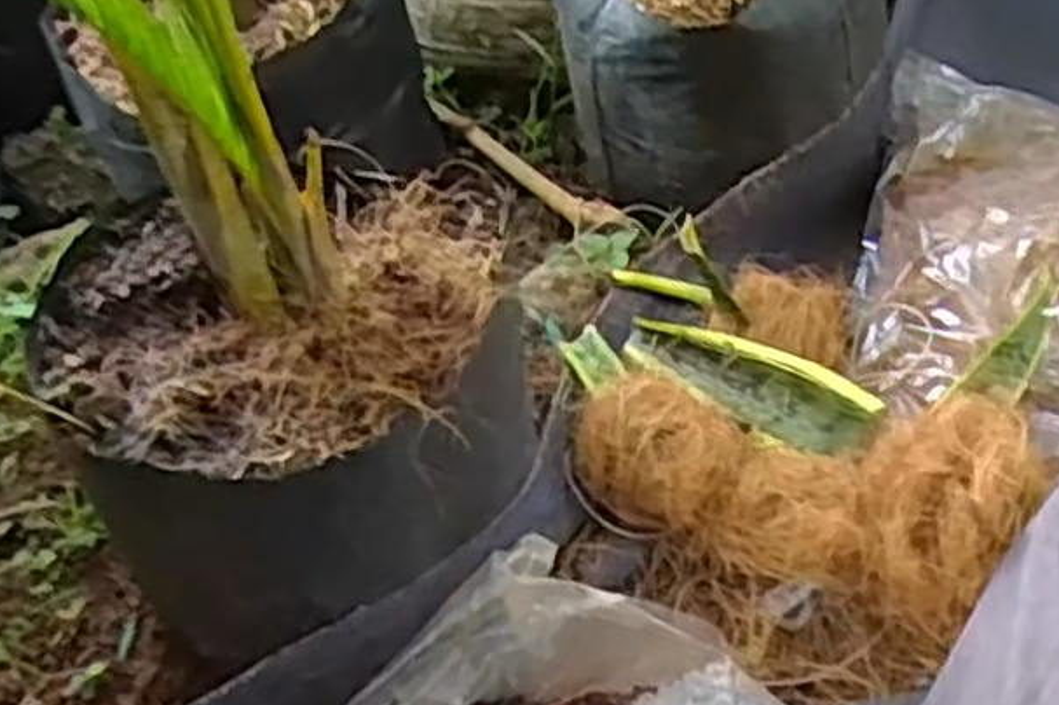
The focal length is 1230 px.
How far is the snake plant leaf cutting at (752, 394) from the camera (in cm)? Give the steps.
Edges: (632, 329), (870, 437)
Physical size: about 14.0 cm
Size in the image = sqrt((870 - 632)^2 + (437 - 329)^2) = 261 px
Depth = focal length * physical size / size in the image = 1230 * 14.0 / 261 = 66.0 cm
